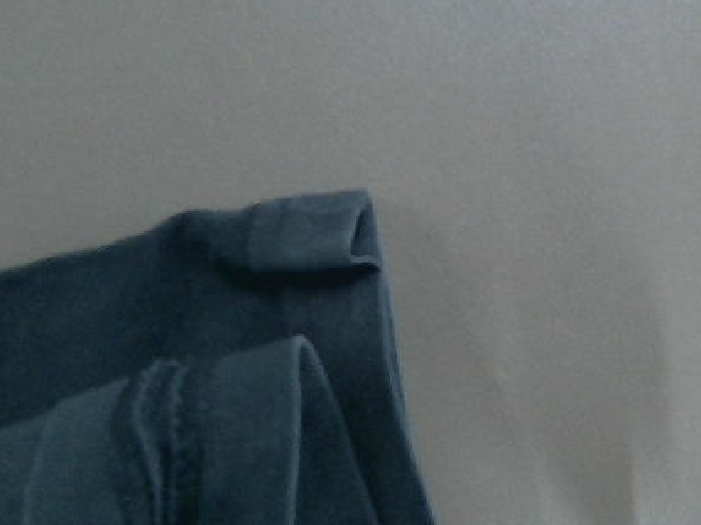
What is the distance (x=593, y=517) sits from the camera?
17.8 centimetres

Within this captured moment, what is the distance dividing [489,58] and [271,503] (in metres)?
0.11

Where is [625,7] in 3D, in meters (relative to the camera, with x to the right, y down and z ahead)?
(0.064, -0.059, 0.174)

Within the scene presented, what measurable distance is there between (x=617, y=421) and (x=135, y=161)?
4.89 inches

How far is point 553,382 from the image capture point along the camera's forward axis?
0.581ft

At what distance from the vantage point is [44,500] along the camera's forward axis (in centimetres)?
16.2

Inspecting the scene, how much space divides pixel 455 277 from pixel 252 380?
50 mm

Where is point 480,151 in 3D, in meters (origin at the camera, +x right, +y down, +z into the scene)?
(0.030, -0.026, 0.176)

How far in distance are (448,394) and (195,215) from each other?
7.0 cm

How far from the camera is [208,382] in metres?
0.17

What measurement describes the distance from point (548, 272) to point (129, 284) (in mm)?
95

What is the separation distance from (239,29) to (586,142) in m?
0.08

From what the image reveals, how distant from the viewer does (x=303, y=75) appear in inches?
6.98

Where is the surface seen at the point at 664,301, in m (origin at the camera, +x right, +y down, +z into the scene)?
(0.072, 0.009, 0.176)

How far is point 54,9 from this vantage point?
0.18 metres

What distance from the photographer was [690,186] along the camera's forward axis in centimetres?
17.5

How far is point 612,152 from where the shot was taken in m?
0.17

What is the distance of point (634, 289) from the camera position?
176 mm
